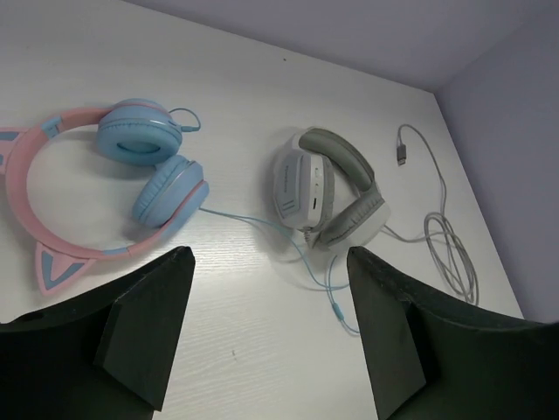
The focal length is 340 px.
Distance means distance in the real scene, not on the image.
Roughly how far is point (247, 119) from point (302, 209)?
0.19 metres

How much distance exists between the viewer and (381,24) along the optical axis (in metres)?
0.65

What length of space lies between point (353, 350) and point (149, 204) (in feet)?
1.10

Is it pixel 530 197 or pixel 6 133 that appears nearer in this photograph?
pixel 6 133

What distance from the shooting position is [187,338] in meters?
0.37

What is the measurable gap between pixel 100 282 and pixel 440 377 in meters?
0.36

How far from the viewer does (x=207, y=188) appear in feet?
1.23

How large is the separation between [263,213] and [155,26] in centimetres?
32.3

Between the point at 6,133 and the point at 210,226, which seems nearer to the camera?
the point at 6,133

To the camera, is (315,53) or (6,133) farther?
(315,53)

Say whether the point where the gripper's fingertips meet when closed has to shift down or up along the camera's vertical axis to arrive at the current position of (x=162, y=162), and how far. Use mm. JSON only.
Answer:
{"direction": "up", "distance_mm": 79}

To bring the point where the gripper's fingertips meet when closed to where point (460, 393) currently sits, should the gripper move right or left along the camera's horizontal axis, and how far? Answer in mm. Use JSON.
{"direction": "right", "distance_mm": 38}

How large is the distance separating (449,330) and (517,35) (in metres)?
0.94

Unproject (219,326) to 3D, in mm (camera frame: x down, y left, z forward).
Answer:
(129, 72, 393)

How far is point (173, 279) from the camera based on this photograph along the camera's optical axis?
0.404 feet

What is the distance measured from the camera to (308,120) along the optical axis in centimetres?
60.6

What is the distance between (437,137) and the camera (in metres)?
0.83

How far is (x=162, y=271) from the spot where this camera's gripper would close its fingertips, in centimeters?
5.0

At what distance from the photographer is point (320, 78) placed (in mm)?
670

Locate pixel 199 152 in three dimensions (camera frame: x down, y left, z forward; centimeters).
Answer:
(-8.4, 11.2, 46.4)

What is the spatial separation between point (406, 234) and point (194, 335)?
1.390ft

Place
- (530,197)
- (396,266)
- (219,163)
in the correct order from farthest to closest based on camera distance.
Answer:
(530,197)
(396,266)
(219,163)

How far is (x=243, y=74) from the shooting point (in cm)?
56.3

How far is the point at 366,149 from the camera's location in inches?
26.07

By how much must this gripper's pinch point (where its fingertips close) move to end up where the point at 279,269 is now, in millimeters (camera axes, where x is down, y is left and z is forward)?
(57, -2, 313)

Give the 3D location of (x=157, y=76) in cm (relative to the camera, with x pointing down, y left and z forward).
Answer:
(-19.3, 17.3, 47.3)

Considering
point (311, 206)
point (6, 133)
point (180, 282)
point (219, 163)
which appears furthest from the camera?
point (219, 163)
